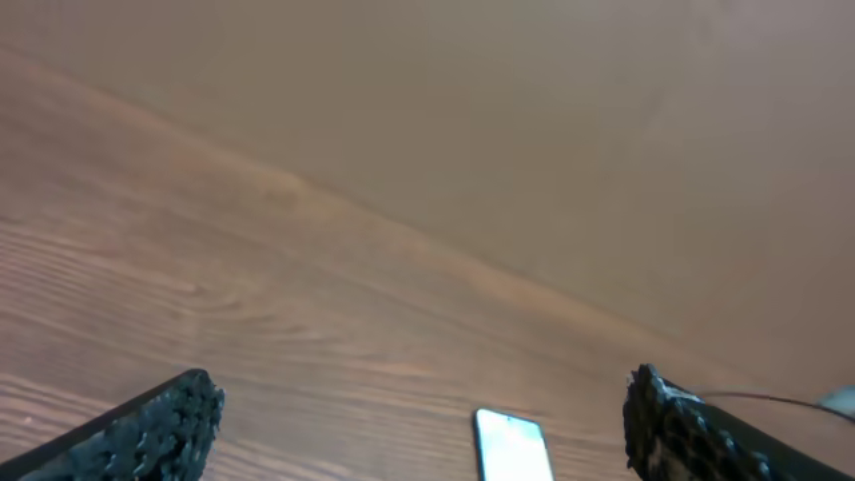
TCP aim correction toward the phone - right 3.0 inches, then down 10.8 inches
